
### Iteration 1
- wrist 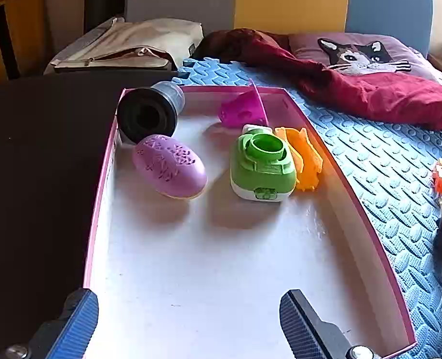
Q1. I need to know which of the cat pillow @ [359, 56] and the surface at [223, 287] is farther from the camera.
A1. the cat pillow @ [359, 56]

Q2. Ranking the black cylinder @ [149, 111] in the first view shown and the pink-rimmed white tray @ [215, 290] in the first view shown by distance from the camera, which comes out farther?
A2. the black cylinder


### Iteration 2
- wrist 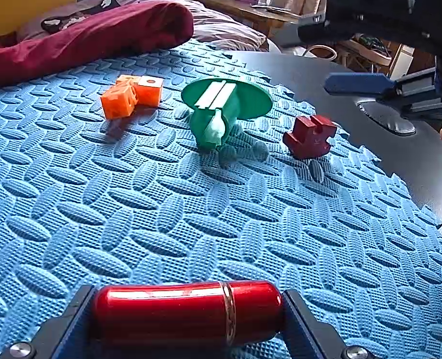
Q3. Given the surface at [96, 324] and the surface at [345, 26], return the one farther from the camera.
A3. the surface at [345, 26]

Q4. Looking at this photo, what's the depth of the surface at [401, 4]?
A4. about 0.101 m

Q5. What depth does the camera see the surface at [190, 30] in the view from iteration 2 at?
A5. about 0.375 m

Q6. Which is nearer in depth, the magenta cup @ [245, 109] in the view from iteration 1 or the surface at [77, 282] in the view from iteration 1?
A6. the surface at [77, 282] in the view from iteration 1

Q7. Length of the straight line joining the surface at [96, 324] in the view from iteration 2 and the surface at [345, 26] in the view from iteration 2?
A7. about 0.184 m

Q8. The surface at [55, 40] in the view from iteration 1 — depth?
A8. about 1.178 m

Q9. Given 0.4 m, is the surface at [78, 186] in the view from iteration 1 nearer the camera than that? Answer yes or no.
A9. yes

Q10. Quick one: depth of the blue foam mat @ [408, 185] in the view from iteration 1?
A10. about 0.288 m

